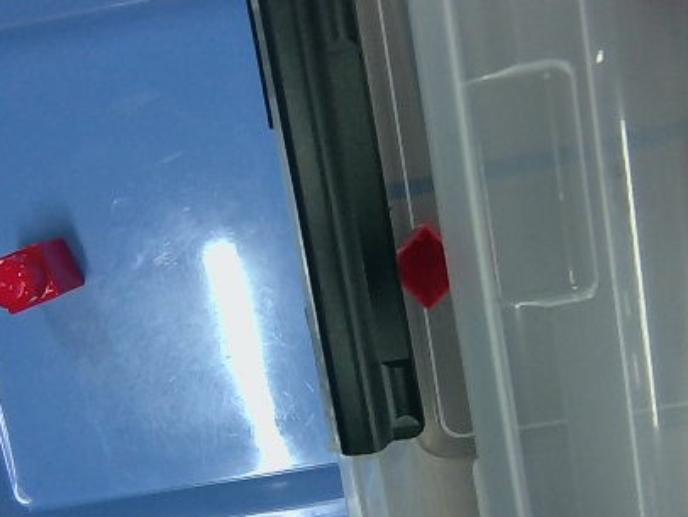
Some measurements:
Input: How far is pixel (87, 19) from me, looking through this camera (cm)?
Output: 44.2 centimetres
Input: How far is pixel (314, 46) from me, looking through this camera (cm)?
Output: 27.0 centimetres
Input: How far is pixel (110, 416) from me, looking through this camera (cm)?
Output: 47.0 centimetres
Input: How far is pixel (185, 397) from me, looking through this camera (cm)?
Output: 46.7 centimetres
